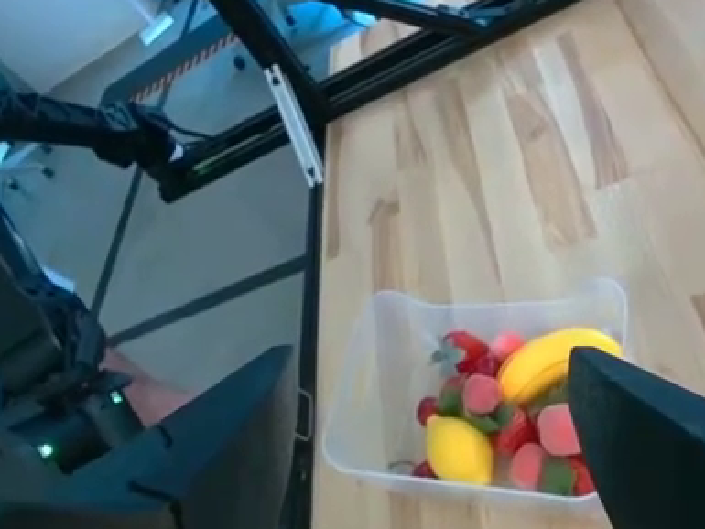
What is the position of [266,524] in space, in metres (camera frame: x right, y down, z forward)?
(-0.012, 0.037, 0.085)

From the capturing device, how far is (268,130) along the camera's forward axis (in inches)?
33.44

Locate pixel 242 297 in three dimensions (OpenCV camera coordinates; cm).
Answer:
(-37.6, 11.4, 210.2)

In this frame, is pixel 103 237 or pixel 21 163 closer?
pixel 103 237

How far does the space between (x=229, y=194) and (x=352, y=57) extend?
1.756 meters

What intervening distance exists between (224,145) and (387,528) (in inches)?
24.40

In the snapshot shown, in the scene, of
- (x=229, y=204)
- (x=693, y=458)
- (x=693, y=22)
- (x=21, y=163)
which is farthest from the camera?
(x=21, y=163)

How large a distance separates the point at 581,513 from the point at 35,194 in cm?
401.9

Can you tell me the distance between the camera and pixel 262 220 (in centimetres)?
229.7

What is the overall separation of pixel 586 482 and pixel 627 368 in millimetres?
292

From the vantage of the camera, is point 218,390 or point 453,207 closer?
point 218,390

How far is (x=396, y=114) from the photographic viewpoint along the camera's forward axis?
72.6cm

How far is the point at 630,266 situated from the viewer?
44.4 centimetres

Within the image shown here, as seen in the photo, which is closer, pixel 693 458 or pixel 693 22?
pixel 693 458

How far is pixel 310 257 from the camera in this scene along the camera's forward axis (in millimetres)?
657

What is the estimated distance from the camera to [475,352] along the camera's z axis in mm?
440

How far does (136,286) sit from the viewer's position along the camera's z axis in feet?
8.239

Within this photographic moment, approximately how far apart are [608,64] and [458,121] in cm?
16.3

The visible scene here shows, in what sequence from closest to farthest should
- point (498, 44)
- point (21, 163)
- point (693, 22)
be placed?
point (693, 22) → point (498, 44) → point (21, 163)

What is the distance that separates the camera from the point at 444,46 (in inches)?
28.61

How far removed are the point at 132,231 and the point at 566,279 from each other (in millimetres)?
2617

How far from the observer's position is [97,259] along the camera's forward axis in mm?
2834

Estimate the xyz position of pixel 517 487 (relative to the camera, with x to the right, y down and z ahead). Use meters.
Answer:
(0.108, 0.146, 0.380)
